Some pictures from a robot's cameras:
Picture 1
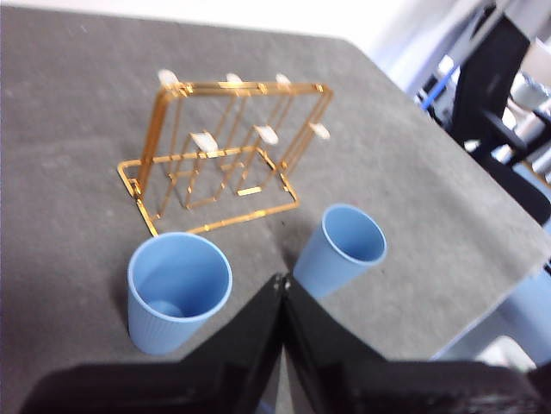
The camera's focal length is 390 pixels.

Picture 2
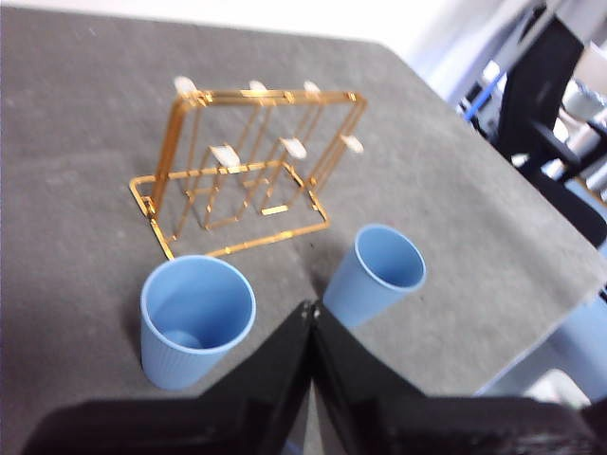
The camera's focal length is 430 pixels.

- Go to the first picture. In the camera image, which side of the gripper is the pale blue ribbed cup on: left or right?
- left
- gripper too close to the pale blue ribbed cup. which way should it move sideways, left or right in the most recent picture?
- right
